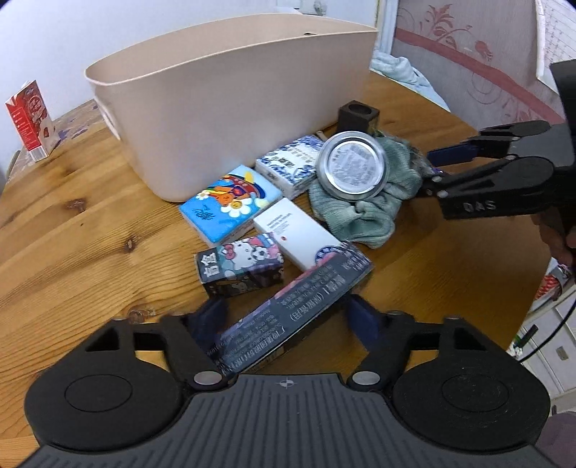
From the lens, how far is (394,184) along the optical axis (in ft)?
0.629

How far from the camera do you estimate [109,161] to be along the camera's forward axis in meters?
0.269

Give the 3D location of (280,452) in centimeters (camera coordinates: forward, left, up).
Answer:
(3.8, 0.1, -4.0)

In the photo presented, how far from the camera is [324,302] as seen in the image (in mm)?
145

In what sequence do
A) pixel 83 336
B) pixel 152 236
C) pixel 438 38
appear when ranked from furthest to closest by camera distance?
1. pixel 438 38
2. pixel 152 236
3. pixel 83 336

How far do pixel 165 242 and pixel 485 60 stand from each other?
84.8cm

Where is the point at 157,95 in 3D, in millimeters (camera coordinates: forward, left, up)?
(129, 76, 83)

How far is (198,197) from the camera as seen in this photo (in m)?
0.194

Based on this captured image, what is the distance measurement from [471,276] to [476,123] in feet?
2.279

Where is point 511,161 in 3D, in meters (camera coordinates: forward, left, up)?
(0.134, -0.158, 0.053)

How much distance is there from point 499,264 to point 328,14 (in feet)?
2.590

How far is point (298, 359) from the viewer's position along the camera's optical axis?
0.147 m

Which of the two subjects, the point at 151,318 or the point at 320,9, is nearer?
the point at 151,318

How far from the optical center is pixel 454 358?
6.1 cm

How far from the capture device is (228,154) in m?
0.203

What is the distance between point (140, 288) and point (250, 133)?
0.145m

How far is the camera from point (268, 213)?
19.4 centimetres

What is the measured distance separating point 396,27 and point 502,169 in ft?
2.819

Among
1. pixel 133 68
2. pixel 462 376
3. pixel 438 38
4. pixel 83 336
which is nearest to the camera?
pixel 462 376

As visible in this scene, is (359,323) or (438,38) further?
(438,38)

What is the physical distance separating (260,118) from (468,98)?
29.31 inches

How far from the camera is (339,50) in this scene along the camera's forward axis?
19.7 centimetres
